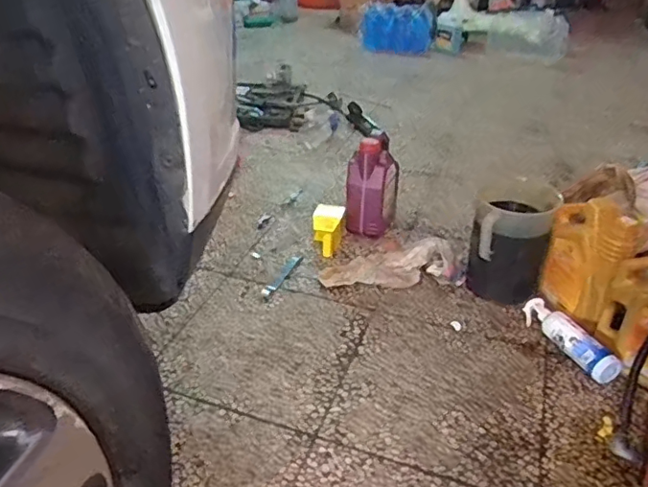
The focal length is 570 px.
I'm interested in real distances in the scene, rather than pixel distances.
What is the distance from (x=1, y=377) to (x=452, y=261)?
1.19 metres

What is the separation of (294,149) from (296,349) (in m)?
1.04

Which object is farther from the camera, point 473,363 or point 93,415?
point 473,363

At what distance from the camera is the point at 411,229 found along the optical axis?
158.7cm

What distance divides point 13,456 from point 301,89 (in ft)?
7.18

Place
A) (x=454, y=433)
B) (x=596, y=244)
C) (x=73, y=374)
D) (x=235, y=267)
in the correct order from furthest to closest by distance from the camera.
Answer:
(x=235, y=267) > (x=596, y=244) > (x=454, y=433) > (x=73, y=374)

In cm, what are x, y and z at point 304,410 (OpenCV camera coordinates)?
(-3.7, 31.6, 107.6)

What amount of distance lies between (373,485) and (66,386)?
690 millimetres

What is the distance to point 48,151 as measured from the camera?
549 mm

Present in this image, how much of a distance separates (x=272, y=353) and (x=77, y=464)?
79.4cm

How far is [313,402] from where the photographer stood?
1.09 m

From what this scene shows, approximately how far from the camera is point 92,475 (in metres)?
0.43

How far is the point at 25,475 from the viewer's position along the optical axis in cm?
37.3

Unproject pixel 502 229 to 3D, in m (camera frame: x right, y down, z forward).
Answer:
(0.392, -0.030, 1.249)

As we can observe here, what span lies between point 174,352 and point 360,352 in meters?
0.39

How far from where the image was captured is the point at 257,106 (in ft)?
7.21

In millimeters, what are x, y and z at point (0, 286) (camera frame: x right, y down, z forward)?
(-175, 23, 308)

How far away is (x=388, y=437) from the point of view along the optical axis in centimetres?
102.3

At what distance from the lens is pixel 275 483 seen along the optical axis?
3.124ft

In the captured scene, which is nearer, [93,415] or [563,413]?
[93,415]

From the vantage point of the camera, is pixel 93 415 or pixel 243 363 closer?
pixel 93 415

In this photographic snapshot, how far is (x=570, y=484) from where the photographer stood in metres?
0.96

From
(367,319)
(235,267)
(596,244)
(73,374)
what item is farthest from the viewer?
(235,267)
